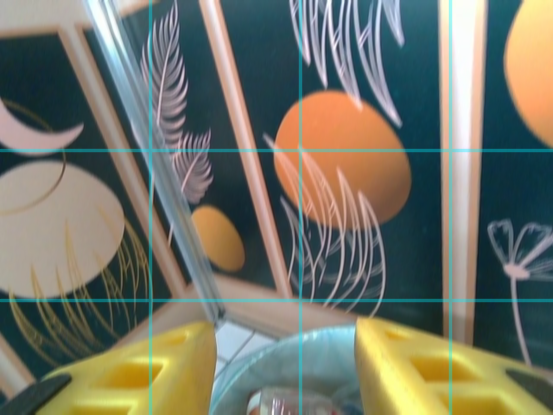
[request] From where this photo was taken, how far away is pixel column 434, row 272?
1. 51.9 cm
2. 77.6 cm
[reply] 1
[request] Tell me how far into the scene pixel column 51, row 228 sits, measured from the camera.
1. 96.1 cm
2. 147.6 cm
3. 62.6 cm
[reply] 3
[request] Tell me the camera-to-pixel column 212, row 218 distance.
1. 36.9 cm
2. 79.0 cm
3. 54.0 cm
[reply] 2
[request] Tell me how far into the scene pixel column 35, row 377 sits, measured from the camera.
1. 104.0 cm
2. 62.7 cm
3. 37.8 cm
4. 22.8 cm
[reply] 2
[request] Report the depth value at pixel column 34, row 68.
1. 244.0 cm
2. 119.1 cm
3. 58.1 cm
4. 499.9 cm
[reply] 3
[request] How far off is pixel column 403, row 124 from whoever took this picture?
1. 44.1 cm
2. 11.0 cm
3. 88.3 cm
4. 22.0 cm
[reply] 1
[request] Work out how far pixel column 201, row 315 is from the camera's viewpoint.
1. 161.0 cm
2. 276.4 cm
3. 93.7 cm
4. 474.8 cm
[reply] 3
